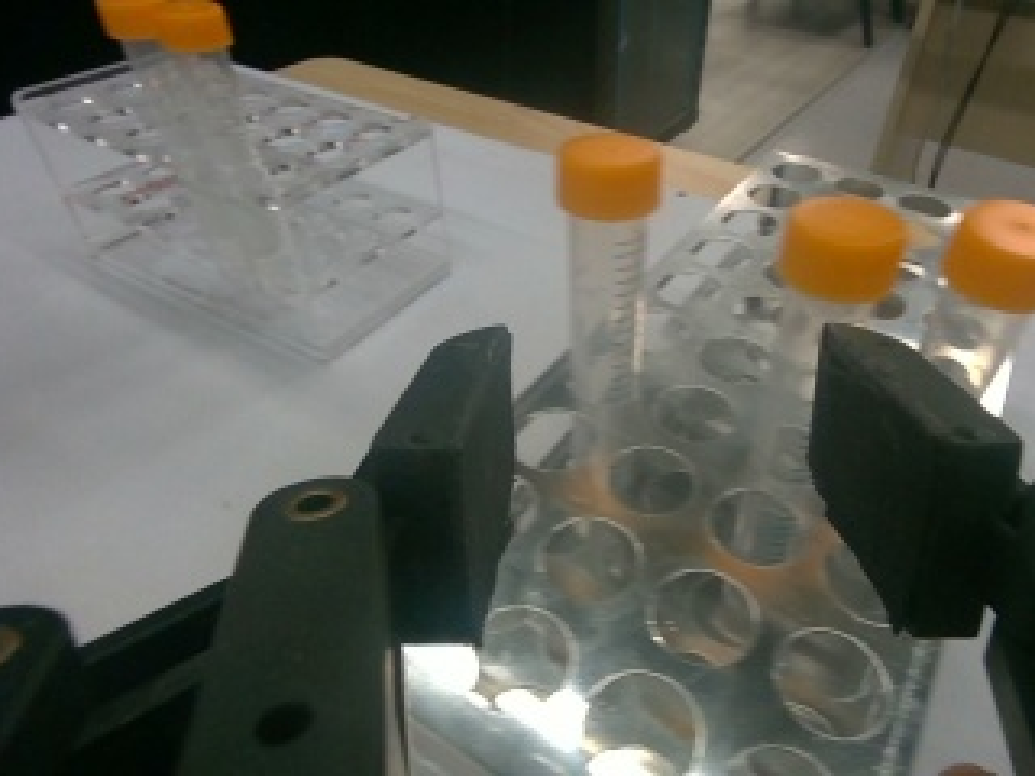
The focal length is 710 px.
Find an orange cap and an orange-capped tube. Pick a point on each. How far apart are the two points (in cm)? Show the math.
Orange cap: at (606, 163), depth ~ 13.3 cm
Orange-capped tube: at (1010, 253), depth ~ 12.0 cm
Offset in the image plane ~ 7.2 cm
Depth offset = 13.3 - 12.0 = 1.3 cm
Straight-line distance = sqrt(offset in the image plane**2 + depth offset**2) = sqrt(7.2**2 + 1.3**2) = 7.3 cm
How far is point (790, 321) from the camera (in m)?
0.13
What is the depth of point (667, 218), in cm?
38.5
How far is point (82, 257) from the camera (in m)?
0.33
